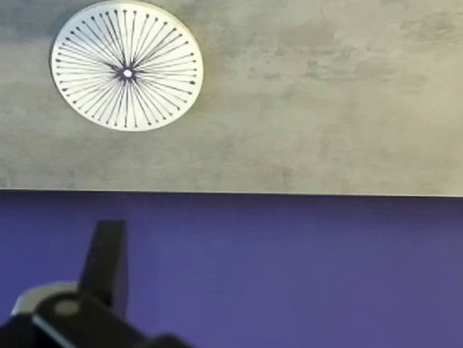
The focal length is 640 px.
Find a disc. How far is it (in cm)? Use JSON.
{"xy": [127, 58], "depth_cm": 43.1}
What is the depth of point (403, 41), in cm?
42.2
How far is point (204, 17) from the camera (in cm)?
41.6
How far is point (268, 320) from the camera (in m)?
0.482
